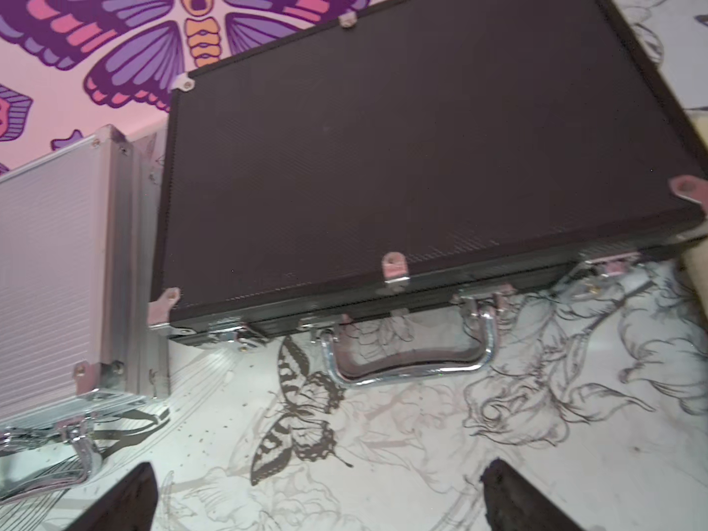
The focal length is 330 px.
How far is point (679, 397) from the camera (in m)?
0.174
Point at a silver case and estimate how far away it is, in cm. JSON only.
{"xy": [21, 300], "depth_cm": 23.5}
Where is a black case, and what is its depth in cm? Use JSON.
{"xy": [471, 135], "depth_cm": 18.7}
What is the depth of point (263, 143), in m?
0.225
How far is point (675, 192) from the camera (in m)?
0.149
